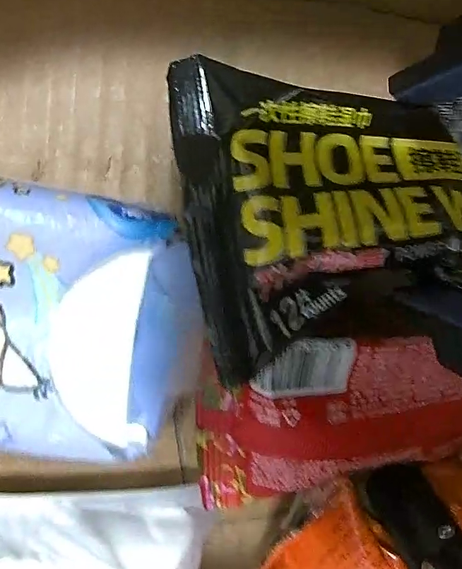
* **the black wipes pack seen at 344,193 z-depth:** 89 millimeters.
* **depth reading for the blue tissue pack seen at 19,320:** 85 millimeters.
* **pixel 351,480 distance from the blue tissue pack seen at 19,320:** 97 millimeters.
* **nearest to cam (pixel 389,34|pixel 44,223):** Pixel 44,223.
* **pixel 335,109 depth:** 90 millimeters.
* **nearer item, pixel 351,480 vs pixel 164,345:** Pixel 164,345.
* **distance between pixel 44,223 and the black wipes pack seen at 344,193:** 63 millimeters.
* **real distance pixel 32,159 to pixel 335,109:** 82 millimeters.
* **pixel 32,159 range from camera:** 109 millimeters.
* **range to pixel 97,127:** 110 millimeters.
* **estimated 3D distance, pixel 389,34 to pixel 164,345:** 115 millimeters.
